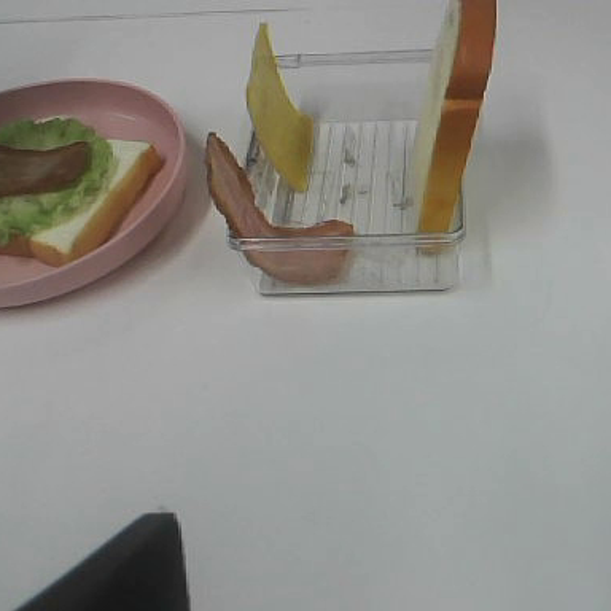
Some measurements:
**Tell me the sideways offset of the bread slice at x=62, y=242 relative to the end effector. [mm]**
204 mm to the left

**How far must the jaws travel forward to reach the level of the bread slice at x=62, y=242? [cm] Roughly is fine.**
approximately 38 cm

